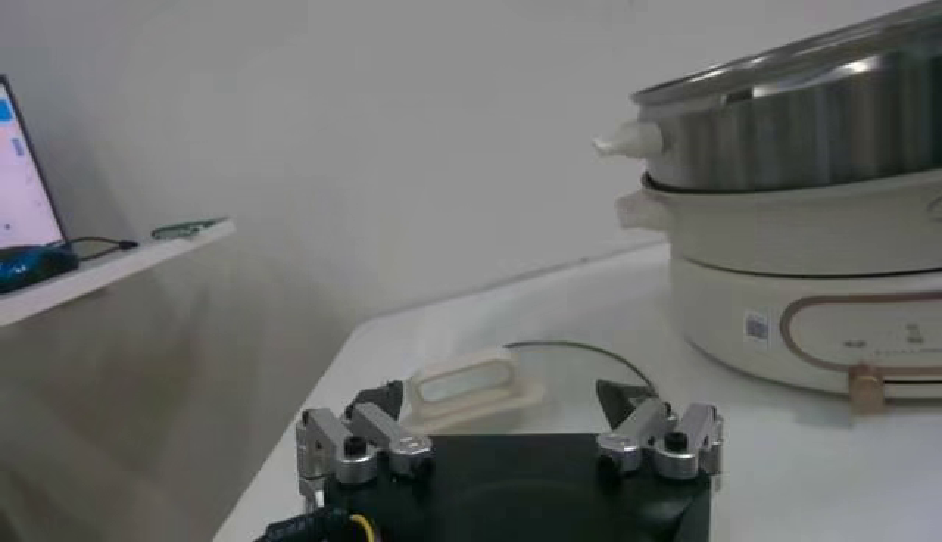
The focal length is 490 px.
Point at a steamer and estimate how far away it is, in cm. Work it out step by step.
Position in the image: (810, 134)
Opposite edges: (763, 53), (797, 187)
Size in the image = √((797 - 763)² + (187 - 53)²) = 138 px
Real size ≈ 7.7 cm
Distance from the camera = focal length × real size / size in the image = 490 × 7.7 / 138 = 27.3 cm
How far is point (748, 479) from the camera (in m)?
0.28
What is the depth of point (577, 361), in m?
0.46
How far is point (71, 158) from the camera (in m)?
0.73
